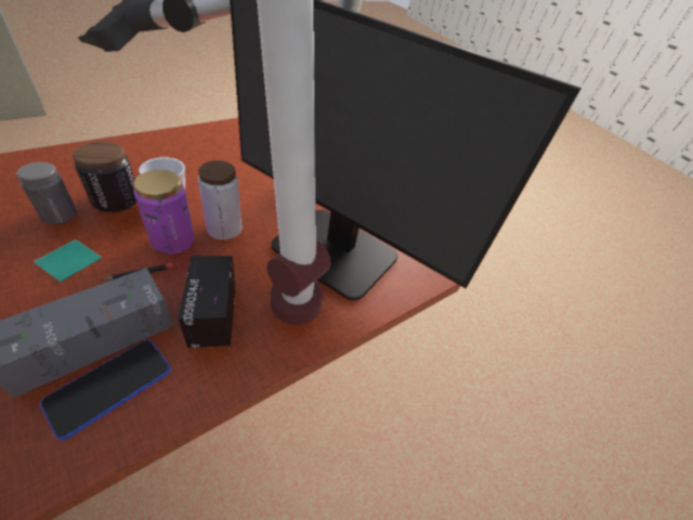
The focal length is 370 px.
Tell me the distance from the viewpoint to the box seen at (79, 330). I need it in centimetres. 47.9
the monitor seen at (403, 142) vs the spot at (308, 326), which is further away spot at (308, 326)
Distance of the tile seen at (67, 260) from the lens, in centimetres? 63.8
What's farther from the viewpoint: the spot at (38, 361) or the jar seen at (165, 210)? jar seen at (165, 210)
If you measured from the camera, would the spot at (37, 294) or the spot at (415, 413) be closer? spot at (37, 294)
At what distance from the camera does the spot at (28, 121) appear, in centimetres? 199.8
Which one is more distant from the lens: the spot at (653, 295) or the spot at (414, 246)? spot at (653, 295)
Not the pixel distance, the real one: how far is the tile seen at (67, 260) from the box seen at (79, 330), in centimetres? 22.8
